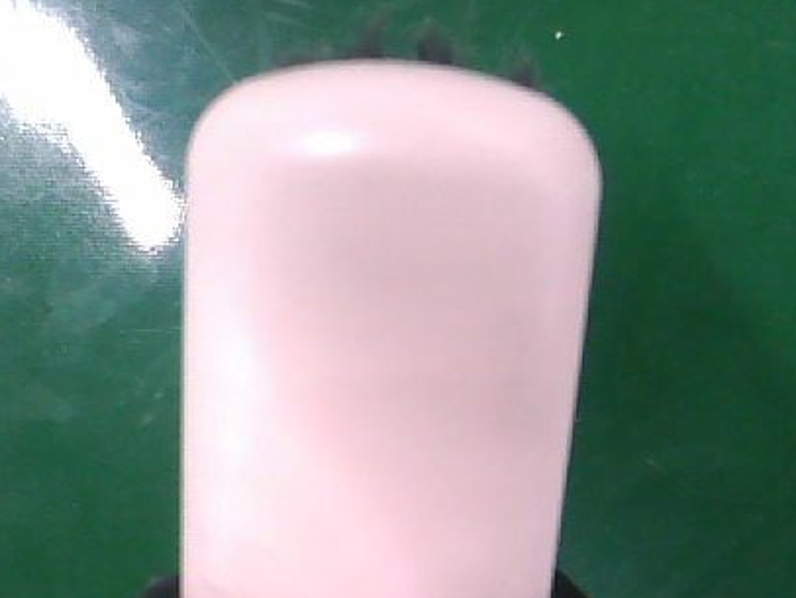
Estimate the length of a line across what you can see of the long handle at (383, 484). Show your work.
Real span: about 4.1 cm
Opposite edges: (185, 480), (561, 489)
Apparent span = sqrt((561 - 185)^2 + (489 - 480)^2) = 376 px
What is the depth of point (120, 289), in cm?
24.4
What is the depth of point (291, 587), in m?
0.10
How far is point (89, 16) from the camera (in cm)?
23.1
